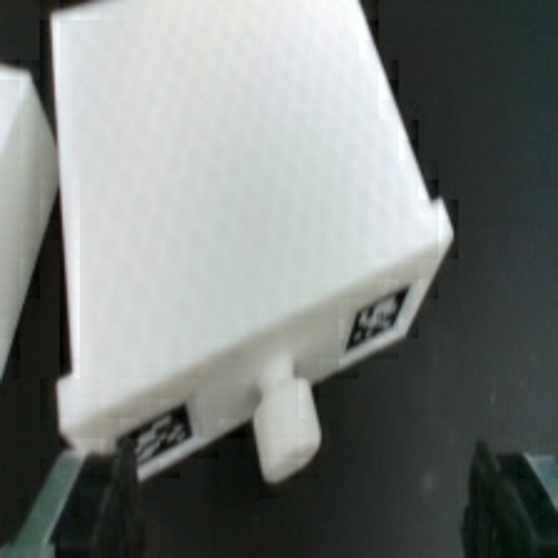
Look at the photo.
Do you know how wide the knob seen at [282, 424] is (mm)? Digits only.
20
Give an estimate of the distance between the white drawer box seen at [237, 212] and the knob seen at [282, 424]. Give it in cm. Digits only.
3.8
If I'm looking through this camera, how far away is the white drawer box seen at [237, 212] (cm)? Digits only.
11.8
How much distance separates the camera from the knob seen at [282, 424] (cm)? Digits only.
11.8
